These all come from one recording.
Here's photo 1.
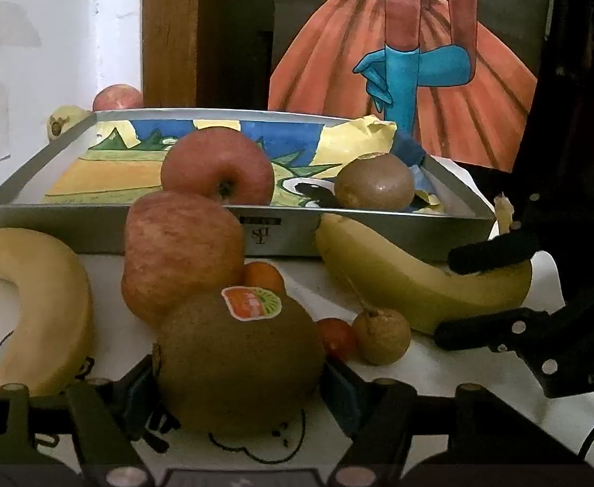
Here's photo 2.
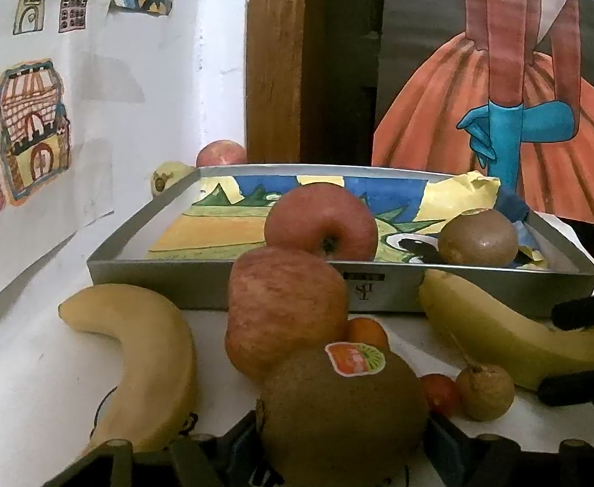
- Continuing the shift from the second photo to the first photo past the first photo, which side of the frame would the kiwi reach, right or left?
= left
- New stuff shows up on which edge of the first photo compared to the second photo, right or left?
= right
